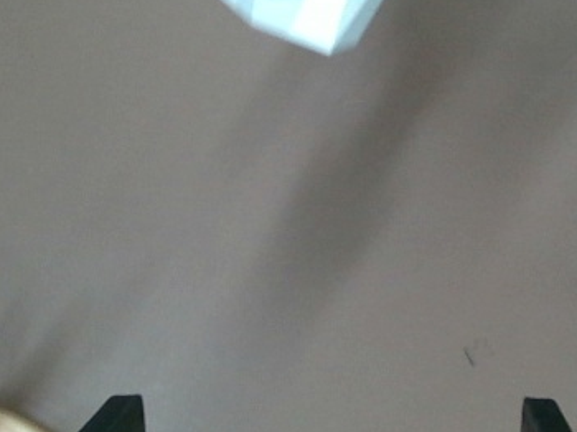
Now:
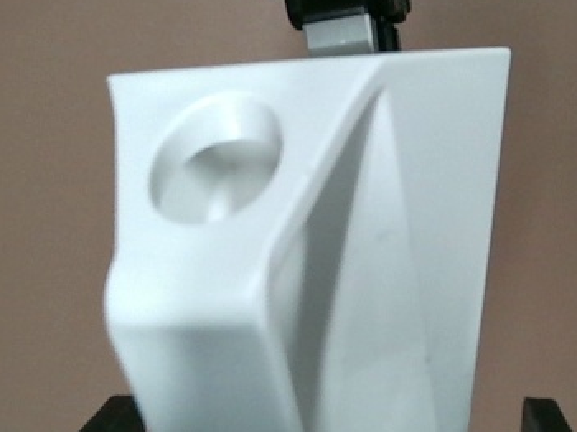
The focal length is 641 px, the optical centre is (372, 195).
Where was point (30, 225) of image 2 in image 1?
[157, 7]
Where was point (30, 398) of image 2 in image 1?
[114, 151]
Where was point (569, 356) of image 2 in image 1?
[568, 277]
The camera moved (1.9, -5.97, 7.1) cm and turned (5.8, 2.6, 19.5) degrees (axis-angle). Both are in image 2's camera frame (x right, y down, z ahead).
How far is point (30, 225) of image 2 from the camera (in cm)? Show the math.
Same point in image 1: (157, 7)
Lens distortion: small
Corrected for the turn = (157, 7) rotated by (-5.8, -2.6, -19.5) degrees = (89, 158)
Shift in y = 158 − 225 = -67 px
Pixels from centre = 158 − 195 = -37 px
Depth = (focal length × move down − pixels from centre × move ahead) / shift = (641 × (-5.97) − (-37) × 7.1) / (-67) = (-3826.77 − (-262.7)) / (-67) = -3564.07 / (-67) = 53.2 cm
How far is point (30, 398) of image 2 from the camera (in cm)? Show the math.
Same point in image 1: (114, 151)
Lens distortion: small
Corrected for the turn = (114, 151) rotated by (-5.8, -2.6, -19.5) degrees = (90, 310)
Shift in y = 310 − 398 = -88 px
Pixels from centre = 310 − 195 = 115 px
Depth = (focal length × move down − pixels from centre × move ahead) / shift = (641 × (-5.97) − 115 × 7.1) / (-88) = (-3826.77 − 816.5) / (-88) = -4643.27 / (-88) = 52.8 cm
